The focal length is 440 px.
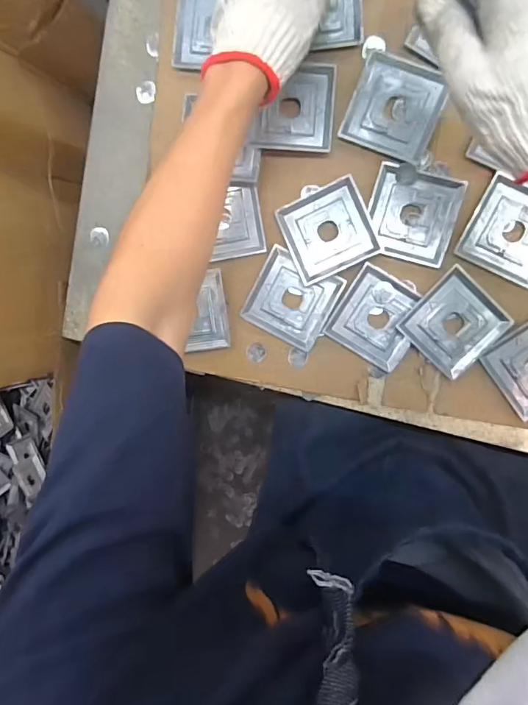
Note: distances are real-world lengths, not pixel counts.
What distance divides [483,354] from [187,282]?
1.084 ft

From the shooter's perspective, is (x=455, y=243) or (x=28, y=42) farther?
(x=28, y=42)

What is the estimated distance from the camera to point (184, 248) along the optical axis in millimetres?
327

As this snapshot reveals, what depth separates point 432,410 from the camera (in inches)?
19.50

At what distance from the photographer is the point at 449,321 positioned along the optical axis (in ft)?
1.549

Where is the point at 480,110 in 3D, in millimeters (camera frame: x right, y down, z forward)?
(139, -155, 281)

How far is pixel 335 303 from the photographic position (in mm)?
489

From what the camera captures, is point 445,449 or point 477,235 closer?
point 477,235

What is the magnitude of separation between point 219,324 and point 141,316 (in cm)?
20.9

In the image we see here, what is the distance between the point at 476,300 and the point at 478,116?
8.75 inches

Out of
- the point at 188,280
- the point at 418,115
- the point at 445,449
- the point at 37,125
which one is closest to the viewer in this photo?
the point at 188,280

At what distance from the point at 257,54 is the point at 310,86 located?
123mm

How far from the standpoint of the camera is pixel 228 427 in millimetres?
1265

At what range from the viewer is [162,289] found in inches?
12.47

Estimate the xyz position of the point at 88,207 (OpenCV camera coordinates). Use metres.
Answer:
(-0.205, -0.170, 0.513)

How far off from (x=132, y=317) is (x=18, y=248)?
0.359 meters

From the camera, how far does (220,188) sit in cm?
35.0

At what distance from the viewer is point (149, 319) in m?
0.308

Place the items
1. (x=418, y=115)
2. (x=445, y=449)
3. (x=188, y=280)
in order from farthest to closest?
1. (x=445, y=449)
2. (x=418, y=115)
3. (x=188, y=280)

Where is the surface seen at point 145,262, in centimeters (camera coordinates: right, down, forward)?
(-8.3, -6.3, 30.8)

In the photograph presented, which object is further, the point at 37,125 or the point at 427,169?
the point at 37,125

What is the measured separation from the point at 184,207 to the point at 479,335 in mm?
339

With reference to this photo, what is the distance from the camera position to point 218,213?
35.5cm
